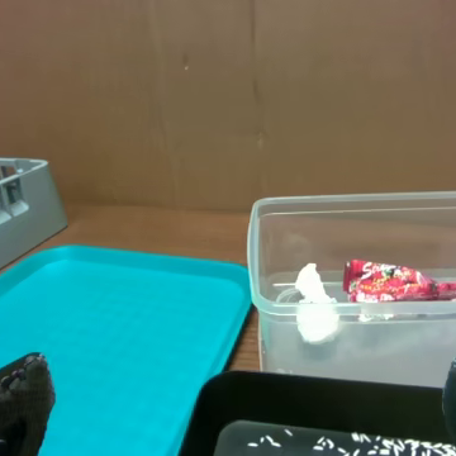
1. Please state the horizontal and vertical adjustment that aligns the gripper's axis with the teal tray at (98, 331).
Left by 14.7 centimetres and down by 18.9 centimetres.
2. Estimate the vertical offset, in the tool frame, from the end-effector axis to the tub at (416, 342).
Down by 10.8 centimetres.
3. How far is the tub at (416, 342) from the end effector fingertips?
Around 20.8 centimetres.
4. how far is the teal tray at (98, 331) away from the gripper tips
Around 34.7 centimetres.
